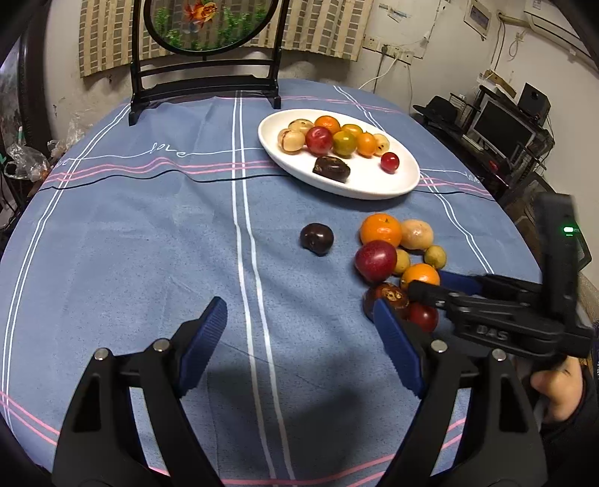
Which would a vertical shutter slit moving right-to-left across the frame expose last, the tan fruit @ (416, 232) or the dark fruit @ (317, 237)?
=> The dark fruit
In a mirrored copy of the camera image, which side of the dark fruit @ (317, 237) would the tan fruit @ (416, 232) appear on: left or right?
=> Left
